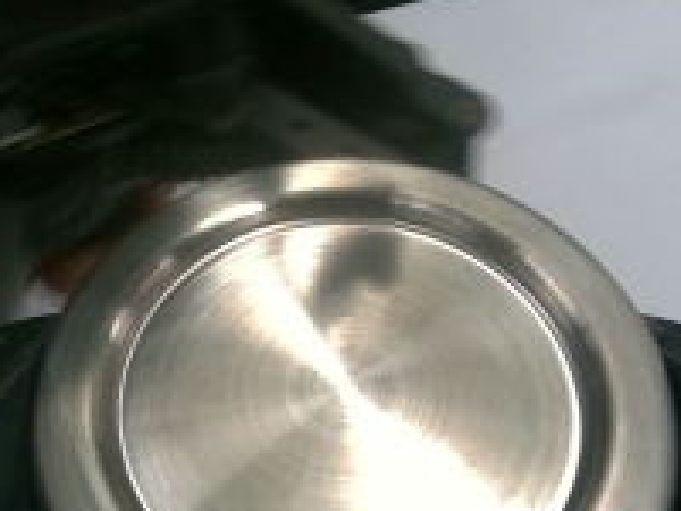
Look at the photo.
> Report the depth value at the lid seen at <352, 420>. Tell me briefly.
7.6 centimetres or so.
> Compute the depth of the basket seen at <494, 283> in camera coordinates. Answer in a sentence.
I can't see the basket here.
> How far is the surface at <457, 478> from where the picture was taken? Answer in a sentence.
It's 7.3 centimetres away.
